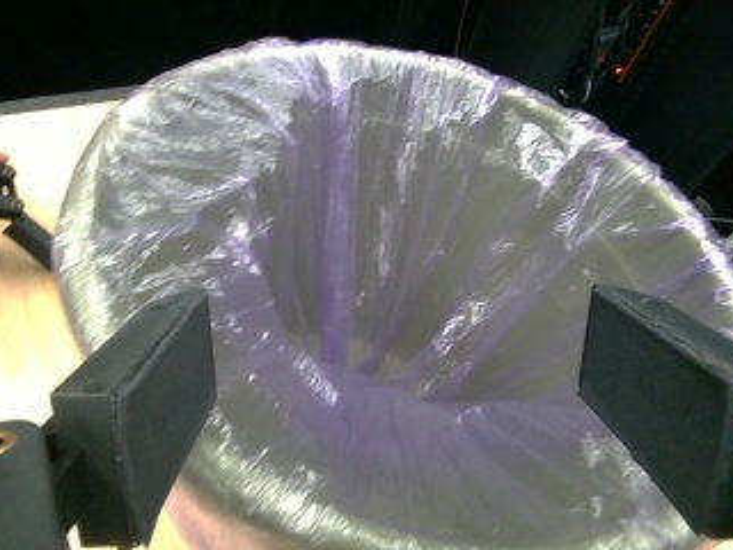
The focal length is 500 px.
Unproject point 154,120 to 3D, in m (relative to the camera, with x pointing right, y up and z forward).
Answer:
(-0.065, 0.048, 0.151)

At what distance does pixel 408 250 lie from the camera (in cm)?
24.1

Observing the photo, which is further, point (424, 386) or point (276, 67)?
point (424, 386)

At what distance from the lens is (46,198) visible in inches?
14.97

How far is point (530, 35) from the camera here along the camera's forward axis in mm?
1476

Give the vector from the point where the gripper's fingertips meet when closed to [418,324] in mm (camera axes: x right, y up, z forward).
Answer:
(21, -19, 146)

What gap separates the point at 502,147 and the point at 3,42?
1317mm

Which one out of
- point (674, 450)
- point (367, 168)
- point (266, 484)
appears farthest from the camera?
point (367, 168)

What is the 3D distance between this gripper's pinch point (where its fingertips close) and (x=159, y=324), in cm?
5.2

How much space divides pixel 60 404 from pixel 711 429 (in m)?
0.08

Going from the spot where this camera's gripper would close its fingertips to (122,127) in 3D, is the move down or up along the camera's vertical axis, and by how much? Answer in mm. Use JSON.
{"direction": "up", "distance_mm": 51}

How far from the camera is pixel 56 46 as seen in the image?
1.15 meters

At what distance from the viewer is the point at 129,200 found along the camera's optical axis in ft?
0.43

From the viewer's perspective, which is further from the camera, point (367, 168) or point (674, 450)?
point (367, 168)

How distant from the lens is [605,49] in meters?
1.71

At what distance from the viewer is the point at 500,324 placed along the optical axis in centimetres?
23.7

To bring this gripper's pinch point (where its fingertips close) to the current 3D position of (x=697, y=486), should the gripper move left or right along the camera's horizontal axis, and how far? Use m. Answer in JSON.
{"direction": "right", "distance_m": 0.040}

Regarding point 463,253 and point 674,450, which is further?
point 463,253

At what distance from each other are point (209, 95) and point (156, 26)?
1.31 m

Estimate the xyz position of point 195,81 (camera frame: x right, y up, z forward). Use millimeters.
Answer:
(-57, 65, 165)

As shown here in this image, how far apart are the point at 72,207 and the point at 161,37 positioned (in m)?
1.36

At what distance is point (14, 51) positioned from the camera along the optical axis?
3.640ft

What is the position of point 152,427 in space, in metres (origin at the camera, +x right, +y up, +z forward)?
(-0.029, -0.021, 0.068)

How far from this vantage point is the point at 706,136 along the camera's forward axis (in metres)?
1.49

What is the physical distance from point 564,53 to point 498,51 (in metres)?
0.20

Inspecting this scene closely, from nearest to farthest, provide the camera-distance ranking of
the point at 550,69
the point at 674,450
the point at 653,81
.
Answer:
the point at 674,450, the point at 550,69, the point at 653,81

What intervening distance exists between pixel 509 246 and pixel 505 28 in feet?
4.94
